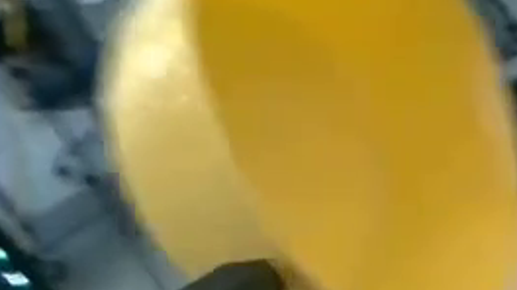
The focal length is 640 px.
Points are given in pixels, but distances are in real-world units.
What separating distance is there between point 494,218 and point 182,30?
105 mm

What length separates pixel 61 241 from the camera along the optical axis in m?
3.109

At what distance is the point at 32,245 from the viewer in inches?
122.26

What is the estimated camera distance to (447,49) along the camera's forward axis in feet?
0.622

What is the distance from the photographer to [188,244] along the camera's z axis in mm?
118

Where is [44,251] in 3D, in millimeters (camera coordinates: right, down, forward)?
(-926, 477, 3060)

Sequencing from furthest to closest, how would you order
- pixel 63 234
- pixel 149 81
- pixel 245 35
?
1. pixel 63 234
2. pixel 245 35
3. pixel 149 81

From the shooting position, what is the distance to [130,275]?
103.86 inches

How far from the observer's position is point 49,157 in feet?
12.491

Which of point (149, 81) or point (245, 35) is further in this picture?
point (245, 35)

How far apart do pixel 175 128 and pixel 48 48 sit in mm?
2899

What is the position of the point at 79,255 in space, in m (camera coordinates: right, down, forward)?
(-0.768, 0.491, 3.015)

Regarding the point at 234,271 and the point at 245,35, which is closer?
the point at 234,271

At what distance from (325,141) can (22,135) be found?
3.479 metres

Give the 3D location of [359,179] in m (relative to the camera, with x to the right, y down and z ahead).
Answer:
(0.029, 0.010, 0.177)

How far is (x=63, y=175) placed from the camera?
3.785m

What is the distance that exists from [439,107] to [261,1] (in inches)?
2.41

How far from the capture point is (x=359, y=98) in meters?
0.188

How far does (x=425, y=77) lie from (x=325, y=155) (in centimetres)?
4.2

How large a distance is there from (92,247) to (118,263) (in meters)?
0.287

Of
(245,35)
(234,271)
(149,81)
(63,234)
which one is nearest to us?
(234,271)

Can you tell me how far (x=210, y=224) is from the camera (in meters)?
0.113
